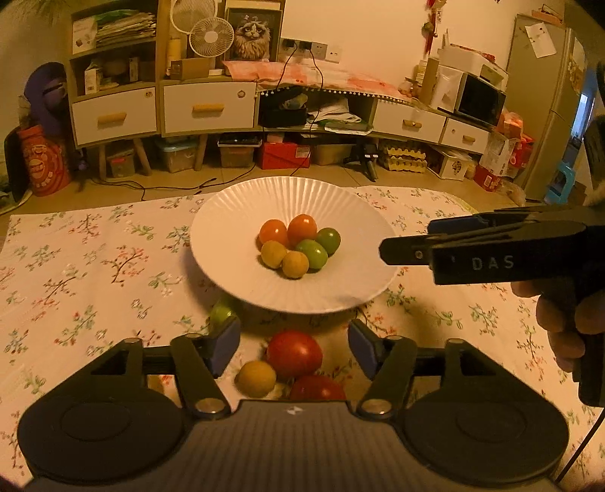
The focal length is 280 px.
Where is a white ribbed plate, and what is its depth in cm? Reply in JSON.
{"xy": [225, 228], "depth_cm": 28.8}
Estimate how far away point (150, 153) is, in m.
1.045
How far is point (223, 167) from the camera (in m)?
1.165
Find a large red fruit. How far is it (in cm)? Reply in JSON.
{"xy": [295, 354], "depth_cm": 18.8}
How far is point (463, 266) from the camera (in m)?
0.121
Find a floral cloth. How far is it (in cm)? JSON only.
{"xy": [87, 281], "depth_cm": 23.5}
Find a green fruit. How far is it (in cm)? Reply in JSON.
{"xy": [328, 236], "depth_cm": 28.8}
